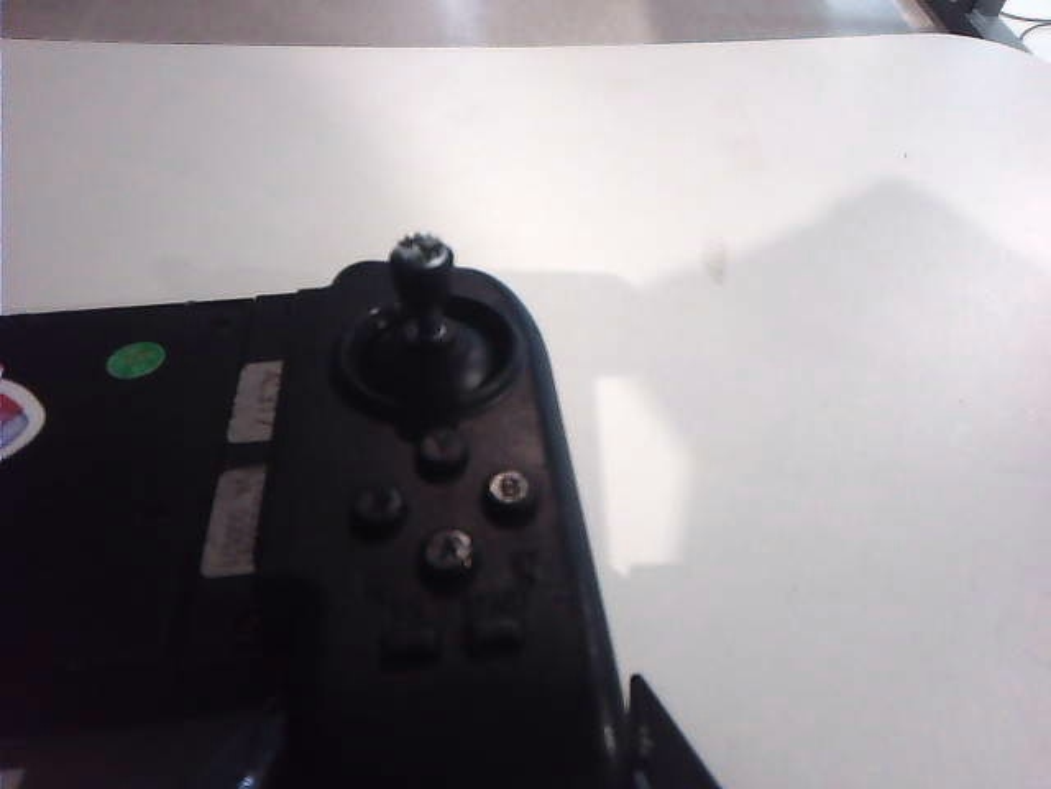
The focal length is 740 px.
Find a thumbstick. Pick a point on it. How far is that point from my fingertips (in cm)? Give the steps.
Where the fingertips would meet: at (465, 683), depth ≈ 9.6 cm
Thumbstick: at (421, 262), depth ≈ 10.7 cm
Ahead = object depth − fingertip depth = 10.7 − 9.6 = 1.1 cm
Right of the fingertips ≈ -0.7 cm
Down from the fingertips ≈ -5.6 cm
Total distance = √(ahead² + right² + down²) = √(1.1² + (-0.7)² + (-5.6)²) = 5.7 cm
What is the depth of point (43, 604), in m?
0.104
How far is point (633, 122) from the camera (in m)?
0.240
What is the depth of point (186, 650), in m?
0.099
